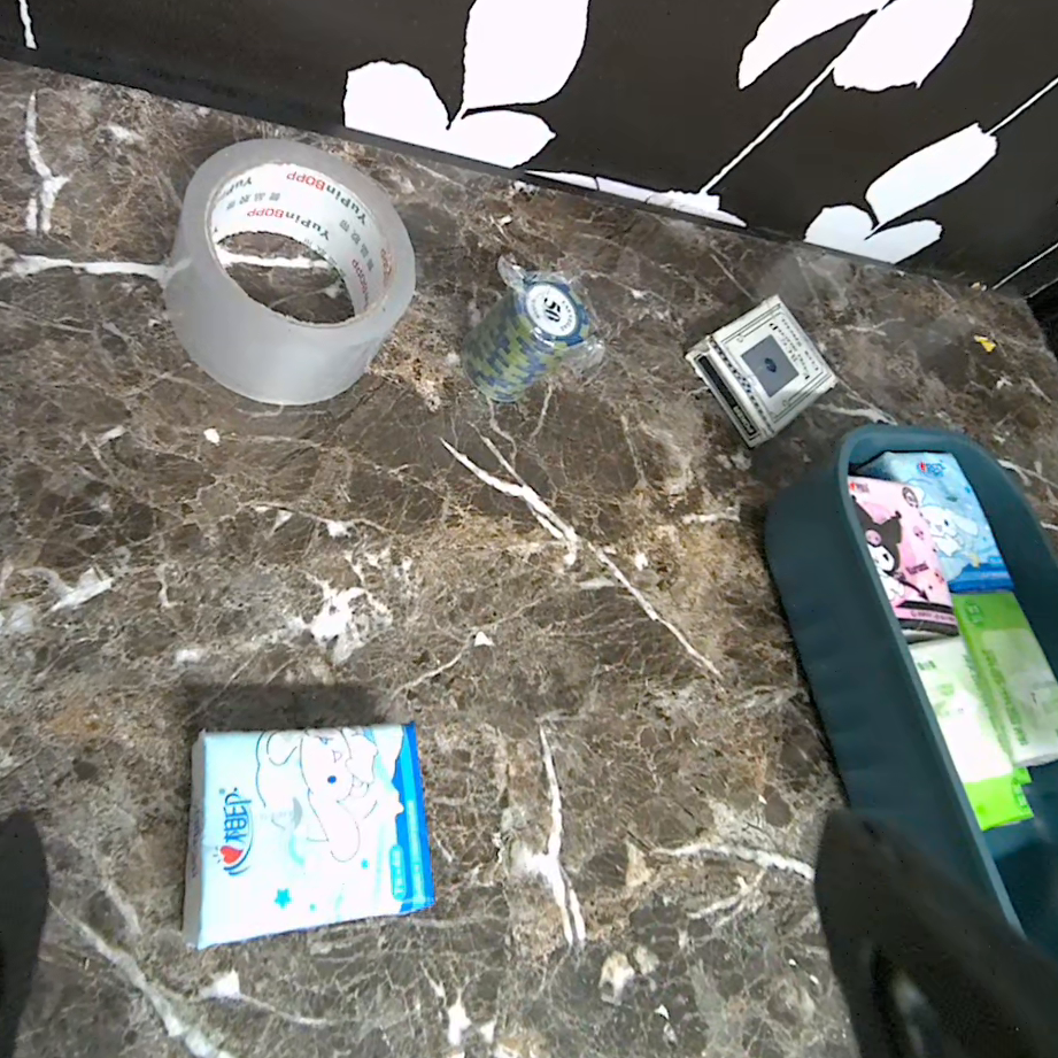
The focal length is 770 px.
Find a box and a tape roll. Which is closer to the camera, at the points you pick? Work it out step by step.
Box: pixel (307, 803), depth ≈ 24.0 cm
Tape roll: pixel (269, 186), depth ≈ 34.0 cm
Comparison: 24.0 < 34.0
Closer to the camera: box
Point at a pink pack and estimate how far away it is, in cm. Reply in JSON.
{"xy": [896, 535], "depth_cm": 38.0}
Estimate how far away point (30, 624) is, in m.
0.253
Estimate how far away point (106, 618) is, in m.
0.264
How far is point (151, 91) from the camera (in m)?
0.392
